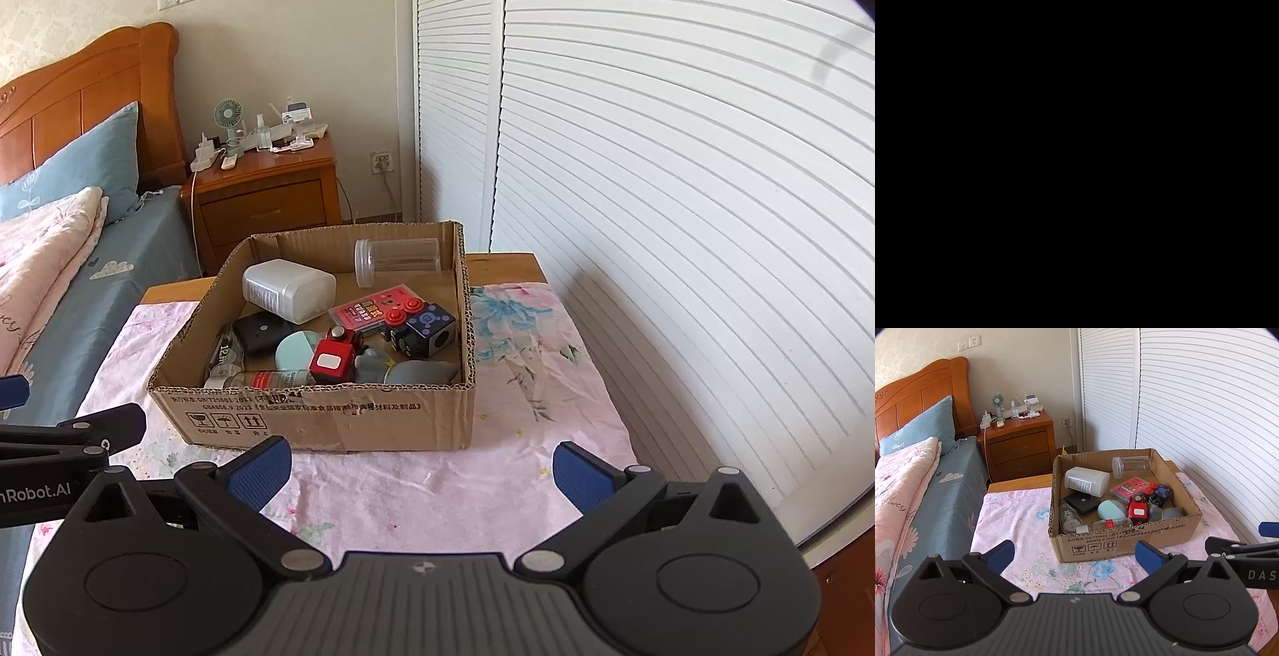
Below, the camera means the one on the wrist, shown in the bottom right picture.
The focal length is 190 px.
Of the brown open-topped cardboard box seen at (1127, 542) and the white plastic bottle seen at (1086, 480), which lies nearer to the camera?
brown open-topped cardboard box
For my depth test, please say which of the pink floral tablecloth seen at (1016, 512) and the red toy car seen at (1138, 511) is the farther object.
pink floral tablecloth
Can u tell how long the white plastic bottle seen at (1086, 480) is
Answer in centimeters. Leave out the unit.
9.2
